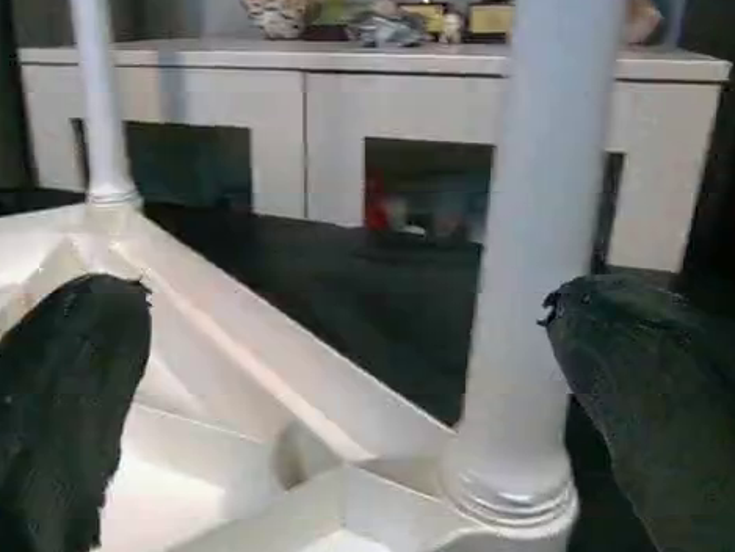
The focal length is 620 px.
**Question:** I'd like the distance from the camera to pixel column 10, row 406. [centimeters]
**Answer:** 6.4 cm

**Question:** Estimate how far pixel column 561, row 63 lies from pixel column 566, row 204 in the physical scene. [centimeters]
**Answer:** 4.5 cm

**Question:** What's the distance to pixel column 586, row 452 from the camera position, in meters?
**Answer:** 0.281 m

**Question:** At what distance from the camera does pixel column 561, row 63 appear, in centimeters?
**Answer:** 19.4 cm

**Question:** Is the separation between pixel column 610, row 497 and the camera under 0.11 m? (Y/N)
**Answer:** N

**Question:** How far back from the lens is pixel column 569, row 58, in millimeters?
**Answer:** 193 mm

